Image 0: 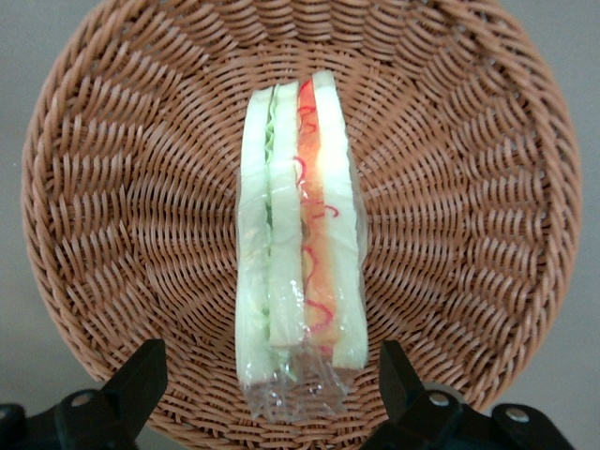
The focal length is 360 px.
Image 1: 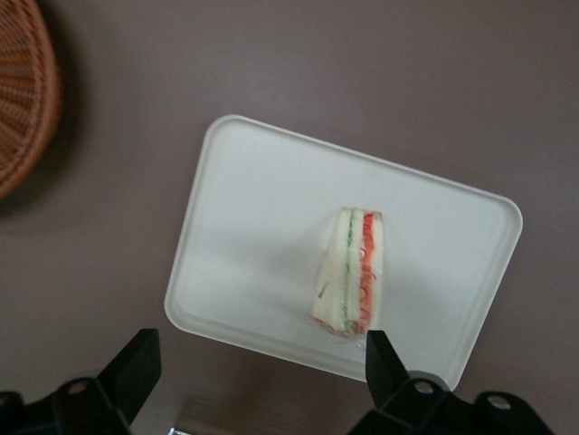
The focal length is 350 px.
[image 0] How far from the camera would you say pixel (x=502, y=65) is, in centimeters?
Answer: 16.8 cm
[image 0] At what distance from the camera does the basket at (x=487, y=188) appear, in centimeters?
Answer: 21.0 cm
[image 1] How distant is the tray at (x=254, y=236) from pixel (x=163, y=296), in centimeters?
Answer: 13.9 cm
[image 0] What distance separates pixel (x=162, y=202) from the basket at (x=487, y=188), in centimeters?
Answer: 19.9 cm
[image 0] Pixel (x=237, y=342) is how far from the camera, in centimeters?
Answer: 12.8 cm
